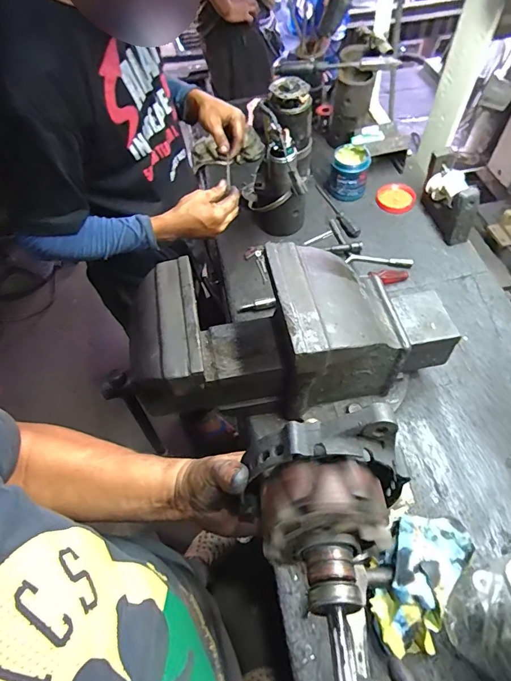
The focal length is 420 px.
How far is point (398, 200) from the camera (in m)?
1.044
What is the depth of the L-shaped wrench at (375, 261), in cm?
94.7
